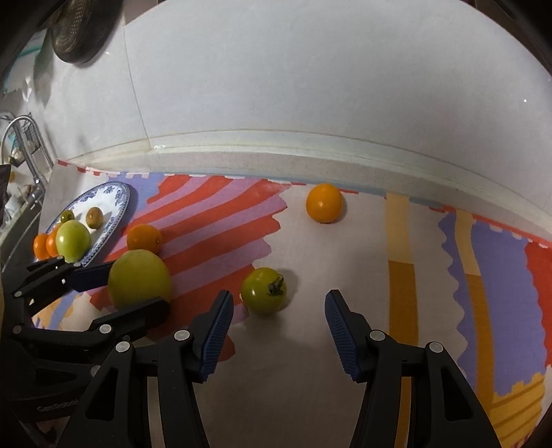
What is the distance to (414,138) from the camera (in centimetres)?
15.6

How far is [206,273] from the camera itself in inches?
6.28

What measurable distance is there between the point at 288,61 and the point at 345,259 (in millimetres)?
178

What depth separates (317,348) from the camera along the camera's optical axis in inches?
4.63

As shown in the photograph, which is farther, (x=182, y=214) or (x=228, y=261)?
(x=182, y=214)

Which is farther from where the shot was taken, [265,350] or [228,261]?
[228,261]

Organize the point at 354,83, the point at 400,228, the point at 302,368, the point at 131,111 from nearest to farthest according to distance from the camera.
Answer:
the point at 302,368 → the point at 354,83 → the point at 400,228 → the point at 131,111

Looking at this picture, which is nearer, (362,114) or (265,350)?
(265,350)

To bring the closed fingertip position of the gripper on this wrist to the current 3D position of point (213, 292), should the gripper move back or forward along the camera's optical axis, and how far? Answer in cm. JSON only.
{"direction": "forward", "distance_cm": 1.9}

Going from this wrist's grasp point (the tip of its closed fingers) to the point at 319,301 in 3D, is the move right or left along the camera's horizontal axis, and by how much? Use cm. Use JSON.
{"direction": "right", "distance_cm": 2.7}

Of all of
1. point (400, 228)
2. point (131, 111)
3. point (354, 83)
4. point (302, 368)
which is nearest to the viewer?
point (302, 368)

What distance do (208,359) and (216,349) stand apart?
0.43 inches

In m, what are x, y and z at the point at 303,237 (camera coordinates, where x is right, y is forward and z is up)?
(0.020, 0.179, -0.001)

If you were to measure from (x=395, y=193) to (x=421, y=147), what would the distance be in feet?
0.186

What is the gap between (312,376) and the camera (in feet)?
0.347

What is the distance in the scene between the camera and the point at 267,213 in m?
0.201

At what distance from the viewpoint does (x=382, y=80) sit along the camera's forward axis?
0.420 ft

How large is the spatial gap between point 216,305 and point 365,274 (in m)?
0.111

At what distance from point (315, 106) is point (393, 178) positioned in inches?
3.96

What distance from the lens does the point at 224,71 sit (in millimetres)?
156

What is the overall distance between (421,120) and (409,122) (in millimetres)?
13

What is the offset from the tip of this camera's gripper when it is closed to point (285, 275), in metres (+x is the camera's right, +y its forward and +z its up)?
(0.004, 0.026, 0.008)

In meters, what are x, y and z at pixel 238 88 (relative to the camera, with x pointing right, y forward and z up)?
(-0.040, 0.168, 0.146)

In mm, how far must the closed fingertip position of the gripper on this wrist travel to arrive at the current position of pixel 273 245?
55

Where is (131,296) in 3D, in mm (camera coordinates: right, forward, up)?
(-92, 105, -37)

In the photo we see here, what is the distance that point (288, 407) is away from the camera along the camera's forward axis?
0.093 metres

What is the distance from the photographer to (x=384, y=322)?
12.4 cm
